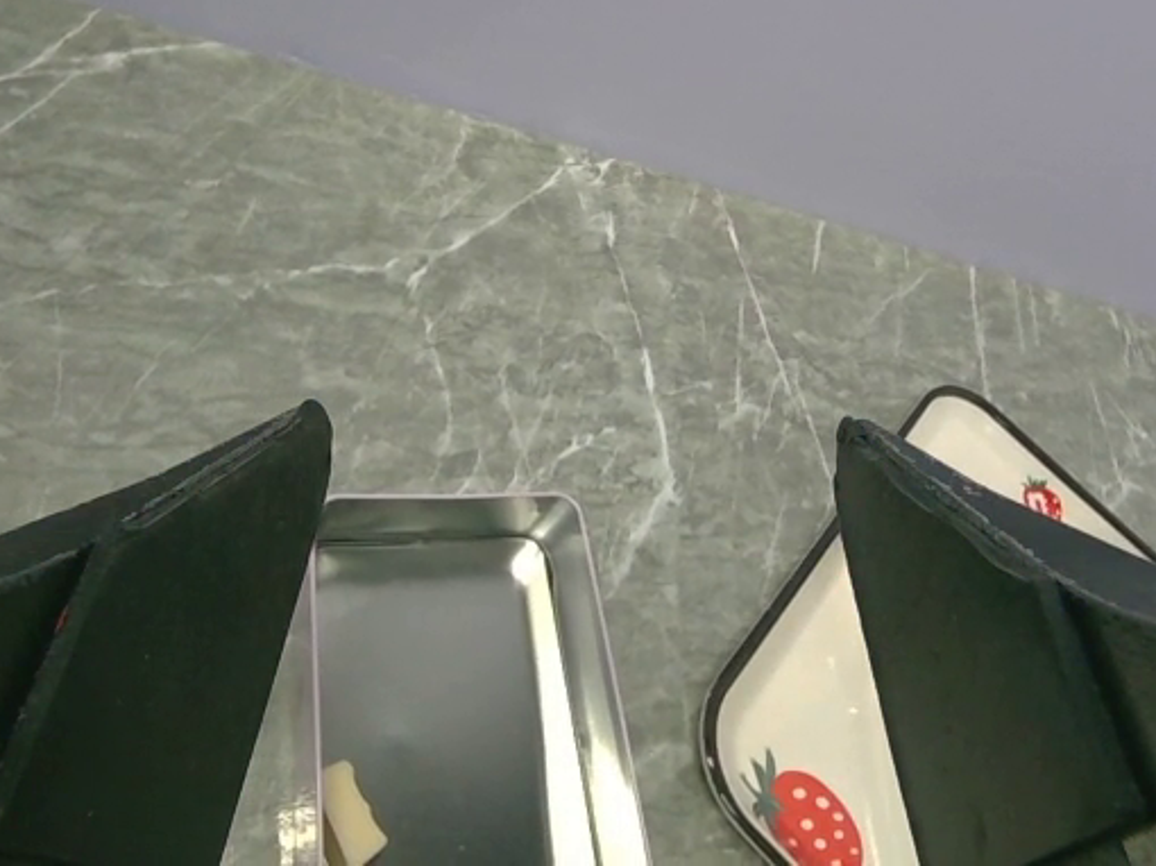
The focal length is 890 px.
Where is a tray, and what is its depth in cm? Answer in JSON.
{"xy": [468, 685], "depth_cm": 37.3}
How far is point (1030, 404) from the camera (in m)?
0.657
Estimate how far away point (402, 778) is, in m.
0.342
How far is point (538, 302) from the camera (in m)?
0.522
